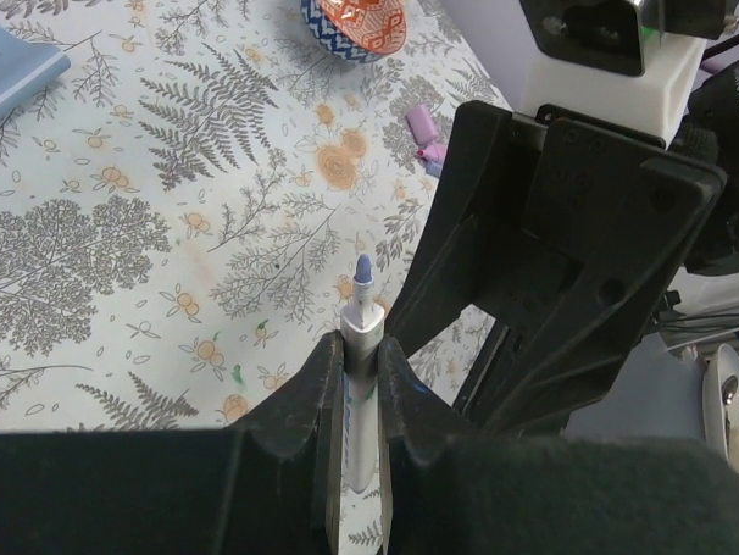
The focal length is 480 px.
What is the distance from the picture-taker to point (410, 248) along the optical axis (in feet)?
1.557

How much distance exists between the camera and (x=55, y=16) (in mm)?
323

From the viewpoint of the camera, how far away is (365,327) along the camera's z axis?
0.428 feet

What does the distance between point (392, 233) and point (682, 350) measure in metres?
0.667

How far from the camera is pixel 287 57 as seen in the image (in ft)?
1.470

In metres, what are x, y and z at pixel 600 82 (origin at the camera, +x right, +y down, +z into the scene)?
(0.082, -0.069, 0.170)

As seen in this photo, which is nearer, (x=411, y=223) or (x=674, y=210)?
(x=674, y=210)

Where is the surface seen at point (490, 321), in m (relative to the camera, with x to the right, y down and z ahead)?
(0.132, 0.048, 0.520)

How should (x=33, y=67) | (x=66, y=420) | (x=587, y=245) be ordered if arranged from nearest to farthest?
1. (x=587, y=245)
2. (x=66, y=420)
3. (x=33, y=67)

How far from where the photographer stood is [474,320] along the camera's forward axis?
0.504 meters

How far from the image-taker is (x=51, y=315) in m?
0.268

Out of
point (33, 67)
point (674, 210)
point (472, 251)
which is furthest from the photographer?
point (33, 67)

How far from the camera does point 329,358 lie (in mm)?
118

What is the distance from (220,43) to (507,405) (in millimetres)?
382

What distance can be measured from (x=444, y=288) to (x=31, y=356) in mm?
226

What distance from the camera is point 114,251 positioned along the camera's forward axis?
0.300 metres

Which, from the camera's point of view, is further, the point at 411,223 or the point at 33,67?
the point at 411,223

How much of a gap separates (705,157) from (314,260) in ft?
0.901

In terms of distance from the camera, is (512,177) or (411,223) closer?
(512,177)

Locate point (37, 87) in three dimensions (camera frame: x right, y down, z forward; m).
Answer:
(-0.201, -0.115, 0.286)

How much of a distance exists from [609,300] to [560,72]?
0.282 feet

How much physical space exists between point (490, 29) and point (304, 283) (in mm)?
532

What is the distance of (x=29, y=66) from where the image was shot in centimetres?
28.3
